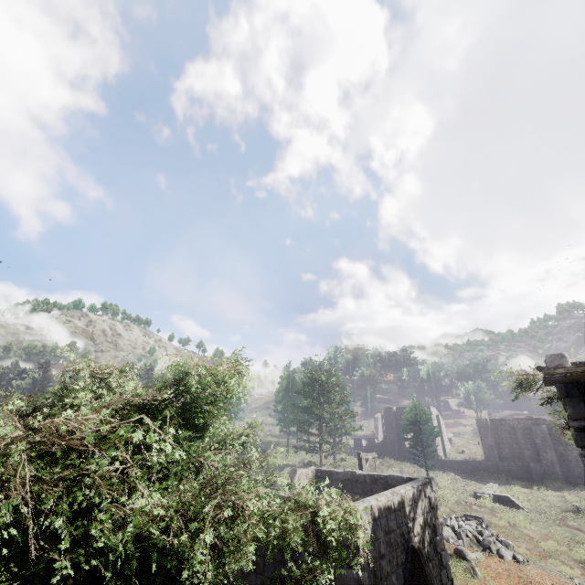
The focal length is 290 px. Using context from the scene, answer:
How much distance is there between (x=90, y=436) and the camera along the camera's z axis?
8.93 ft

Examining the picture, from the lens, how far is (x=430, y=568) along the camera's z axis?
31.0 feet

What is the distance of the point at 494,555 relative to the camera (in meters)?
15.6

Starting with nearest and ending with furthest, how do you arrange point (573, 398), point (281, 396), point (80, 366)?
point (80, 366) → point (573, 398) → point (281, 396)

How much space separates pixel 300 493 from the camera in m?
4.56

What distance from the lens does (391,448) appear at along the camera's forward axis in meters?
37.9

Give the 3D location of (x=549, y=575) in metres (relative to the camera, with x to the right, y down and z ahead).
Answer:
(12.58, 13.84, 14.30)

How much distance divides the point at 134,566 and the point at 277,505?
71.6 inches

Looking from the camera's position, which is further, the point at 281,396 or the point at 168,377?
the point at 281,396

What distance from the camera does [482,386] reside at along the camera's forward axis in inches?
2290

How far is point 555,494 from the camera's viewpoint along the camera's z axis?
25906 millimetres

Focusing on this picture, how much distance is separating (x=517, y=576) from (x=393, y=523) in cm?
1134

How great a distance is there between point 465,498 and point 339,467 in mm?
12926

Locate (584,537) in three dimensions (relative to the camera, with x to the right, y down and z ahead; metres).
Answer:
(19.14, 16.09, 19.17)

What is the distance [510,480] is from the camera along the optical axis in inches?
1173

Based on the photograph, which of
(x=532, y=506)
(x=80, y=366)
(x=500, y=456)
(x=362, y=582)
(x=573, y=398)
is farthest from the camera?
(x=500, y=456)

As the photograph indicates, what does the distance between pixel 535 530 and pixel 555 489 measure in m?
11.8

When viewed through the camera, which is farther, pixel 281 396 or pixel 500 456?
pixel 281 396

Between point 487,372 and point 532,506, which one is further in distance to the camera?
point 487,372

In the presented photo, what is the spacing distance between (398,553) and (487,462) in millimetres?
32702

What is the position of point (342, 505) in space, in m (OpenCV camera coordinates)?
(0.78, 3.32, 4.57)

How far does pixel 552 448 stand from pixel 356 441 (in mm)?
21330

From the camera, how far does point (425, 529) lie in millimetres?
9906
